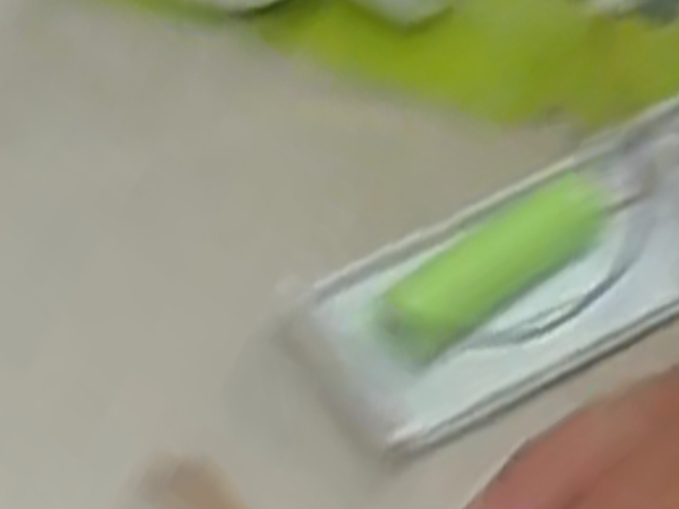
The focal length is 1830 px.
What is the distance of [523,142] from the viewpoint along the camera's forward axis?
1.248ft

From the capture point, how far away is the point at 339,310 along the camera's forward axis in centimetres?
34.3

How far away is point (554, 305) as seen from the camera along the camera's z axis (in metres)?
0.347

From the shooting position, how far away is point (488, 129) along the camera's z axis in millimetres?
384

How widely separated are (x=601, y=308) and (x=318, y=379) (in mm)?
54

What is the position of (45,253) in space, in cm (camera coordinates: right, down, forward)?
(-5.8, 0.0, 36.2)

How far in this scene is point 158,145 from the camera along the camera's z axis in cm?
37.8

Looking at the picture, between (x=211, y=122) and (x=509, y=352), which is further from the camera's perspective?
(x=211, y=122)

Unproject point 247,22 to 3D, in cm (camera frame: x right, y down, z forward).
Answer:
(-2.0, -5.0, 39.2)

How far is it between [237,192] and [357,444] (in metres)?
0.067

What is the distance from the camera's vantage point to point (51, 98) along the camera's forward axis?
384 millimetres

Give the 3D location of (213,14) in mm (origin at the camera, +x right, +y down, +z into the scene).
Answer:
(-27, -52, 393)

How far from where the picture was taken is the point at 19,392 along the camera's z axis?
34.2 cm

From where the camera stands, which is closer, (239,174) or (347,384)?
(347,384)

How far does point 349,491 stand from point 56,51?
126 millimetres

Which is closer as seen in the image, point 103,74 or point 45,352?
point 45,352

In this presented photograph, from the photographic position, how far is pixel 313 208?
369mm

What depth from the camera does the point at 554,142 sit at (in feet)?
1.239

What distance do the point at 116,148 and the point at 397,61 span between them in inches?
2.44

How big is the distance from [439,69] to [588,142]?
0.125 feet

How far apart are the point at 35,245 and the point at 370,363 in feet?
0.239
